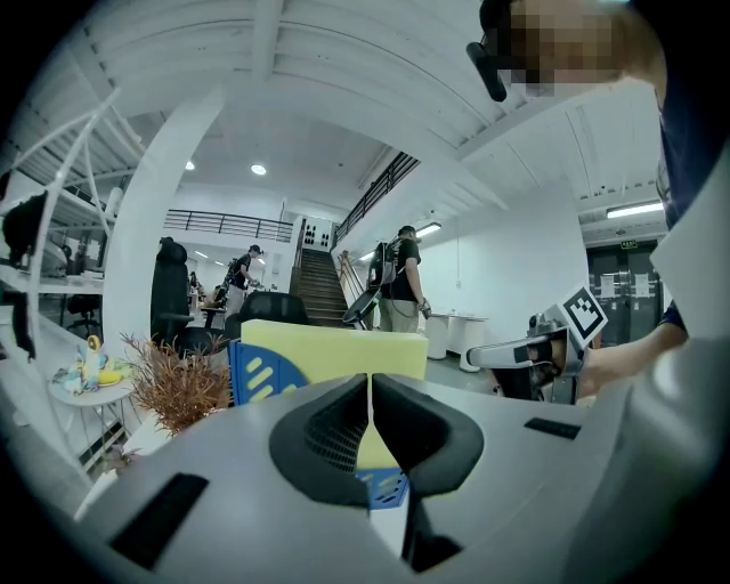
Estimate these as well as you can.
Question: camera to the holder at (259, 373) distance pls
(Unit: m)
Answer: ~0.172 m

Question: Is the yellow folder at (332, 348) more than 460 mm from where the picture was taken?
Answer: no

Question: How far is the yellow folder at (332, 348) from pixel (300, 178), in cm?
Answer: ~703.9 cm

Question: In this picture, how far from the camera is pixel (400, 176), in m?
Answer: ~2.709 m

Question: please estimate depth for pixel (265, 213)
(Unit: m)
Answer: ~5.556 m

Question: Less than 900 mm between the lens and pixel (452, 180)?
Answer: no

